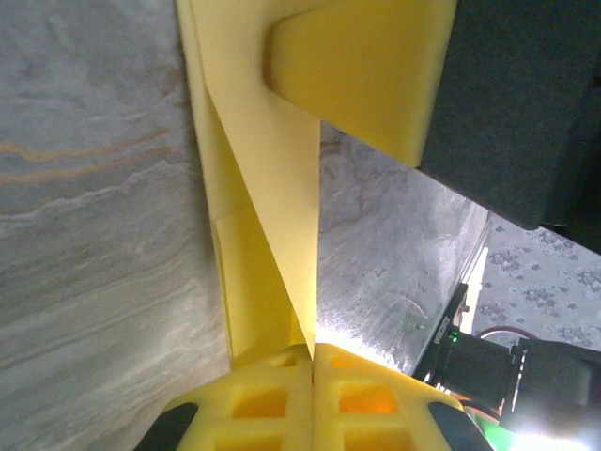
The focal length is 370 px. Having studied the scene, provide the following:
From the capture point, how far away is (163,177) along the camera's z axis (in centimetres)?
7.0

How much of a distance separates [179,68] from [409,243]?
0.600 feet

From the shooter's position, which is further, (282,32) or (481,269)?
(481,269)

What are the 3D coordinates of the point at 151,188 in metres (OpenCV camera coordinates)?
(-0.029, -0.007, 0.068)

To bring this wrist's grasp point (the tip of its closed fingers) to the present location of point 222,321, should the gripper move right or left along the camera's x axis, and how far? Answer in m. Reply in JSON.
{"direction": "left", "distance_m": 0.022}

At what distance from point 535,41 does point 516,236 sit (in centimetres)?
63.7

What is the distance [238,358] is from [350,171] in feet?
0.245

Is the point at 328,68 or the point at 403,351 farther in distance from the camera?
the point at 403,351

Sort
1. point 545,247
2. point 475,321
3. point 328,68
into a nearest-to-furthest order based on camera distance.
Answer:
point 328,68, point 545,247, point 475,321

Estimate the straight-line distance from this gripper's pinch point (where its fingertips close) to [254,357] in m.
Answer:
0.020

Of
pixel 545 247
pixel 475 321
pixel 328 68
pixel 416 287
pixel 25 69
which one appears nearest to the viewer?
pixel 25 69

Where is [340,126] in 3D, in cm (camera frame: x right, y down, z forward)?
(0.7, -2.1, 7.6)

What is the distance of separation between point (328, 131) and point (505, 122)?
0.056m

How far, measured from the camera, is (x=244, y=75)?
0.080 metres

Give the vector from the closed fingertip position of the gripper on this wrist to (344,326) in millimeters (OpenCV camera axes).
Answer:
(16, 9, 71)

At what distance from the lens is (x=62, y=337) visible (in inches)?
2.37

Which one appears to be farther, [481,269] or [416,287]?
[481,269]

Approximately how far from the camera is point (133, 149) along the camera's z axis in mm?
64

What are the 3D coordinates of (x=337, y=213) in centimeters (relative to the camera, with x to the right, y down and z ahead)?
(1.2, -0.4, 13.4)

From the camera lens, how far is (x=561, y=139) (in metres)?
0.072

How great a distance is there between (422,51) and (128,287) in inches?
2.68

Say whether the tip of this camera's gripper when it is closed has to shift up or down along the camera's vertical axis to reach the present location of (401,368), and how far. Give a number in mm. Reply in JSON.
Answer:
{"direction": "down", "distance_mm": 74}

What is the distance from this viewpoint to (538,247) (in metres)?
0.603

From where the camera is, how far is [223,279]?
89 millimetres

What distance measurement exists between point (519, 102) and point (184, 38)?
0.063m

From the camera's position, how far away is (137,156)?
64 mm

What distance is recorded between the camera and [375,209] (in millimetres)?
163
